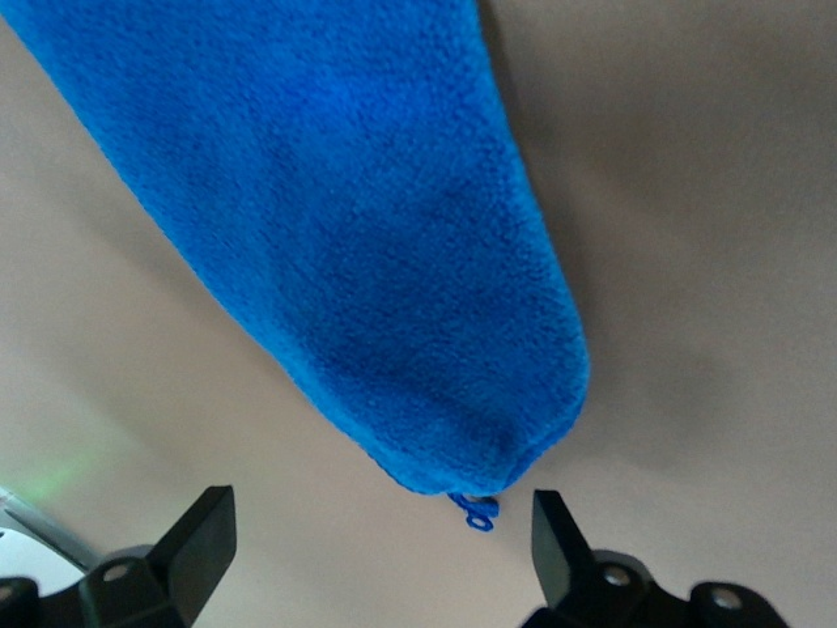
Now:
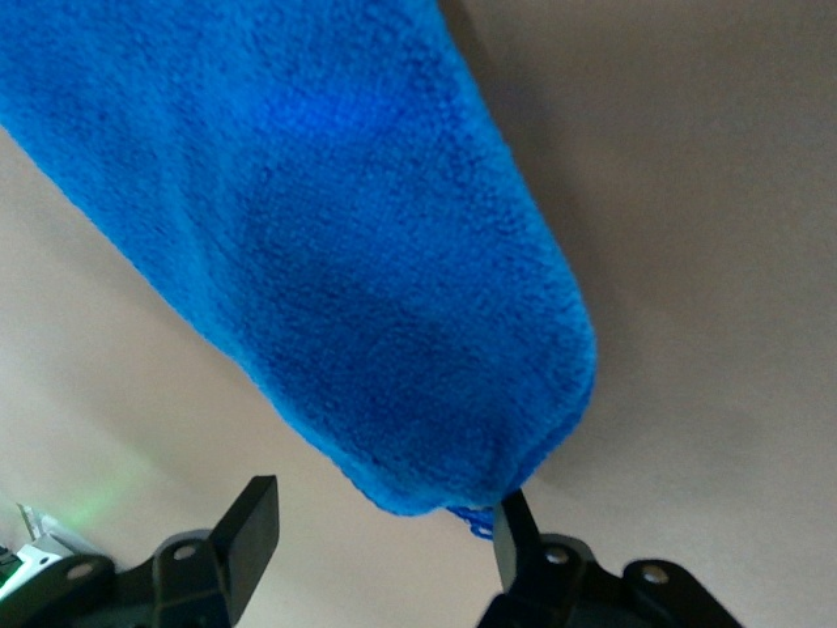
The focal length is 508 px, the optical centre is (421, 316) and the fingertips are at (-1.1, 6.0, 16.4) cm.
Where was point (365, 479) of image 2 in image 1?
[390, 462]
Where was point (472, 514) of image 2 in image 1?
[469, 504]
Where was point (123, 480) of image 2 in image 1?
[99, 454]
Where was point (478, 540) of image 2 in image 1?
[470, 529]
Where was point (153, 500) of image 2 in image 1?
[128, 475]
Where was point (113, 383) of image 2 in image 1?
[114, 359]
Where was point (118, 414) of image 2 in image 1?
[112, 389]
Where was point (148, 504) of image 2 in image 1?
[121, 479]
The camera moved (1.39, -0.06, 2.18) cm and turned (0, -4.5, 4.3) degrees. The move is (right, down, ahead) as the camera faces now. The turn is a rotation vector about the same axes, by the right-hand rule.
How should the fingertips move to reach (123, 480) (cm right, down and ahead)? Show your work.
Same point in image 1: (99, 454)
Lens distortion: small
Without the rotation = (99, 454) rotated by (0, 4.5, -4.3) degrees = (163, 469)
Parallax in x = 163 - 123 = 40 px
Pixels from centre = 163 - 421 = -258 px
Depth = (focal length * move right - pixels from centre * move ahead) / parallax = (508 * 1.39 - (-258) * 2.18) / 40 = (706.12 - (-562.44)) / 40 = 1268.56 / 40 = 31.7 cm
Right of the camera: about -18.8 cm
Down from the camera: about 10.4 cm
Offset = (right, down, depth) - fingertips = (-18.8, 10.4, 31.7) - (-1.1, 6.0, 16.4) = (-17.7, 4.4, 15.3) cm
Is that point where the fingertips would close? no
